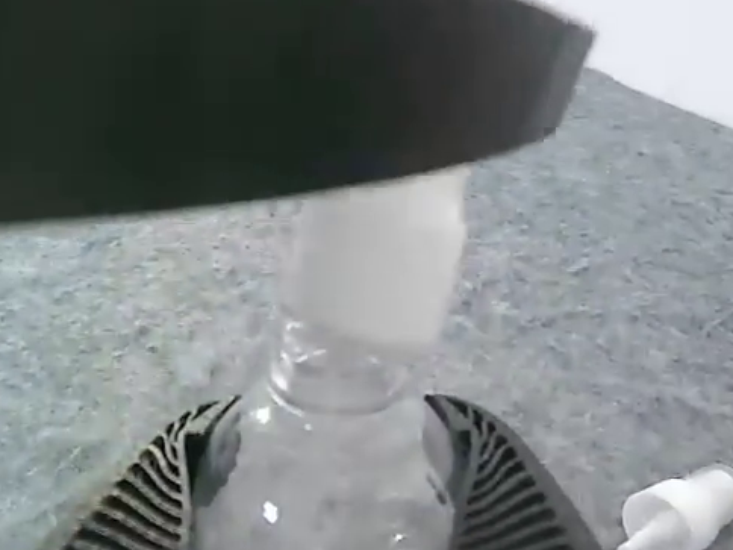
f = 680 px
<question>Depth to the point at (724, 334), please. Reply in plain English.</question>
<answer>From the lens, the point at (724, 334) is about 28.2 cm away.</answer>
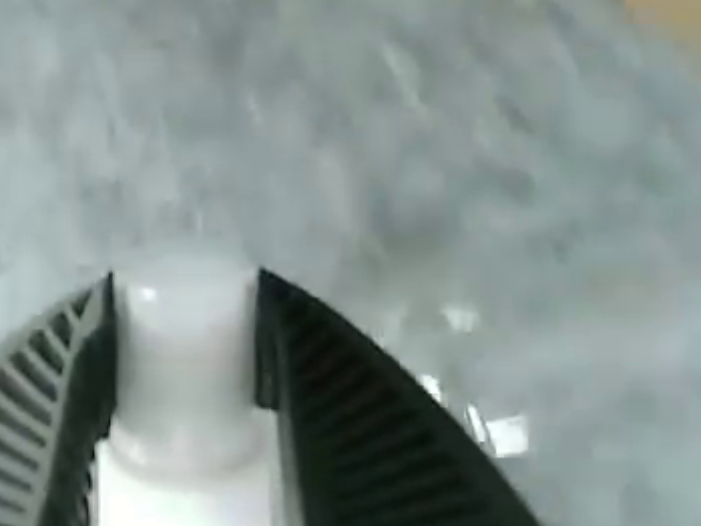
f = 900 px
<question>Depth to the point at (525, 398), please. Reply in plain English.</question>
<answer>From the lens, the point at (525, 398) is about 21.3 cm away.</answer>
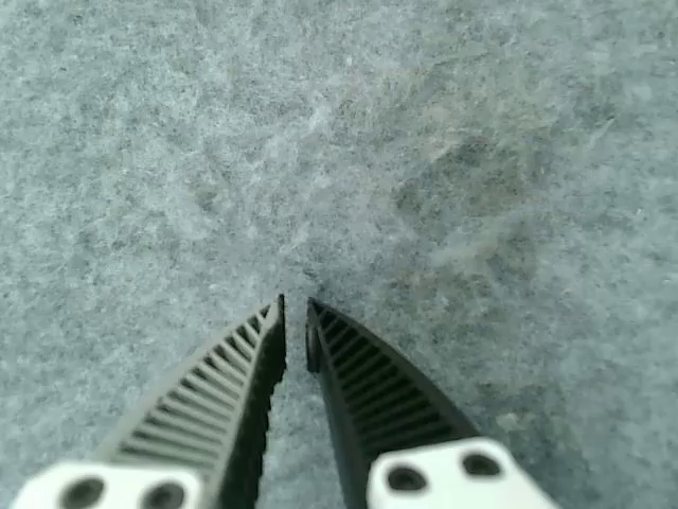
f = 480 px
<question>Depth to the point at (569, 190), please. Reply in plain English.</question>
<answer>From the lens, the point at (569, 190) is about 15.2 cm away.</answer>
